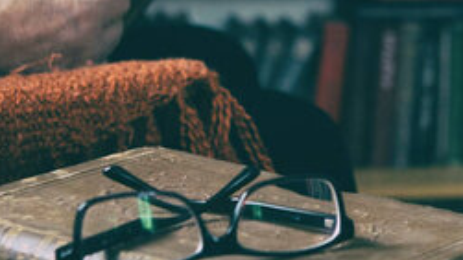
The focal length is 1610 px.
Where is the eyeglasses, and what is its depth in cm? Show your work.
Location: (200, 220)
Edges: (56, 253), (344, 209)
Size in the image = √((344 - 56)² + (253 - 209)²) = 291 px
Real size ≈ 13.8 cm
Distance from the camera = focal length × real size / size in the image = 1610 × 13.8 / 291 = 76.4 cm
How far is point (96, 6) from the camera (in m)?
1.123
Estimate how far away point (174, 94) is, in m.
1.029
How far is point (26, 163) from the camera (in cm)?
96.8
